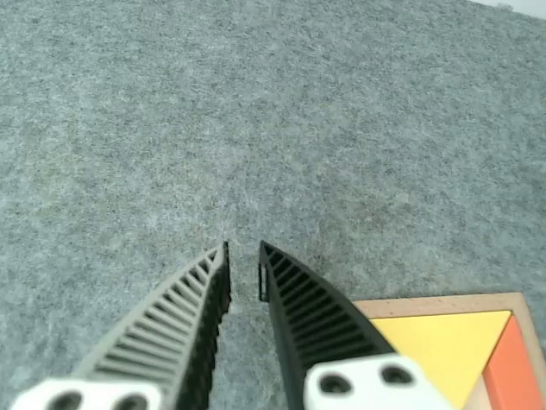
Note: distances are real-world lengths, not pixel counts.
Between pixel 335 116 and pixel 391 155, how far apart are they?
0.154ft

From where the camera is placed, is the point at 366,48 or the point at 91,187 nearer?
the point at 91,187

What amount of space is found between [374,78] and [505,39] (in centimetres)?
14.5

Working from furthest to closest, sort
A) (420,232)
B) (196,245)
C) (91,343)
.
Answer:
(420,232), (196,245), (91,343)

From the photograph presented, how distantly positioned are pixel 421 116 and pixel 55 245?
252 mm

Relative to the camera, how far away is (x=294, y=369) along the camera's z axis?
0.08 m

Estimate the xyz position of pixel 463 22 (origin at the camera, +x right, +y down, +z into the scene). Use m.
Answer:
(0.166, -0.158, 0.341)

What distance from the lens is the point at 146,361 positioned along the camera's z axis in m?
0.08

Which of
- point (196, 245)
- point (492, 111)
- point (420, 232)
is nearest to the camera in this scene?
point (196, 245)

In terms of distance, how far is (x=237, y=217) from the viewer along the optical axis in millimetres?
228

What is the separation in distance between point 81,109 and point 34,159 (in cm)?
4.2

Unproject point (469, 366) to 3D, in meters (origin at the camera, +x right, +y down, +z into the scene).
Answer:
(0.103, 0.085, 0.206)

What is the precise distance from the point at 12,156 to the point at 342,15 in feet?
0.85

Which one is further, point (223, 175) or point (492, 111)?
point (492, 111)

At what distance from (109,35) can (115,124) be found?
74 mm

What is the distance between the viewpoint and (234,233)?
0.731 feet

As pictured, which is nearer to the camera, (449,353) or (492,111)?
(449,353)

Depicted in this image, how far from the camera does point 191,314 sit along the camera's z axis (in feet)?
0.32

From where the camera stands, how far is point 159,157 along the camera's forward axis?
235 millimetres

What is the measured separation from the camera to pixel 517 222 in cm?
26.3

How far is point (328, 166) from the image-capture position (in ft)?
0.83

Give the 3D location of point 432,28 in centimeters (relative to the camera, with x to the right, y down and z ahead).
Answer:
(13.4, -14.9, 33.1)

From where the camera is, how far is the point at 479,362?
0.21 meters
